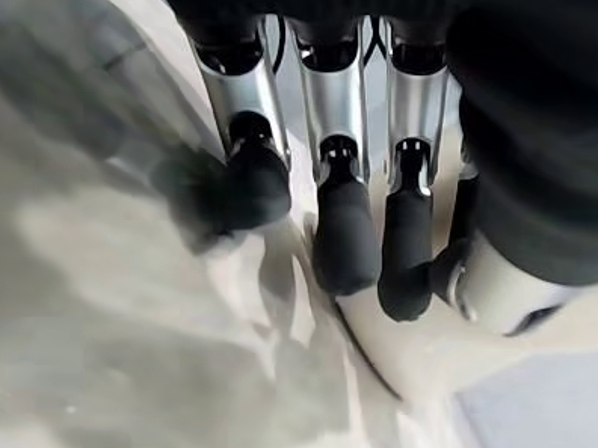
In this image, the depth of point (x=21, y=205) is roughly 72 mm.
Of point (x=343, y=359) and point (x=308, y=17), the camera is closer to point (x=308, y=17).
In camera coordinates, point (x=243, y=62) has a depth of 117 mm.
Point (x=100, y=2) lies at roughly 129 mm from the camera.
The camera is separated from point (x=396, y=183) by 144 mm.
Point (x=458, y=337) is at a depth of 146 mm.
